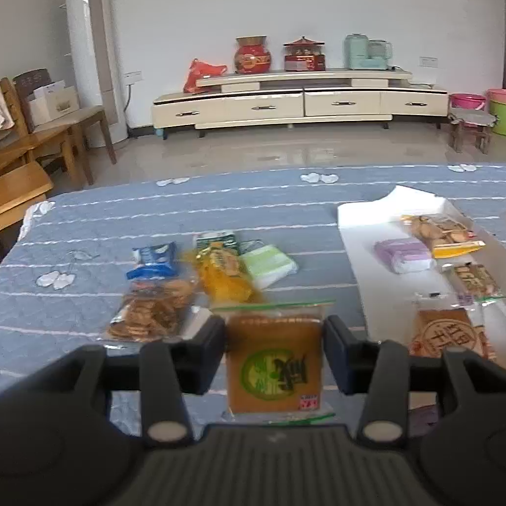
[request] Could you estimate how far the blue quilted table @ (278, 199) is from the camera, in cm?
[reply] 55
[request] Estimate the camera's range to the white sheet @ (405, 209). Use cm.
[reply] 46
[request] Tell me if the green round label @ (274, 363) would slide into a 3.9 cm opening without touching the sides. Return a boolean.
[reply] true
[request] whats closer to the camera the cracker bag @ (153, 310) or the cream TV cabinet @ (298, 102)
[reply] cracker bag
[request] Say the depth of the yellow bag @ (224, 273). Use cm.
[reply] 34
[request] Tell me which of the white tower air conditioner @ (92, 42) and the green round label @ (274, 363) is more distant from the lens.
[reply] white tower air conditioner
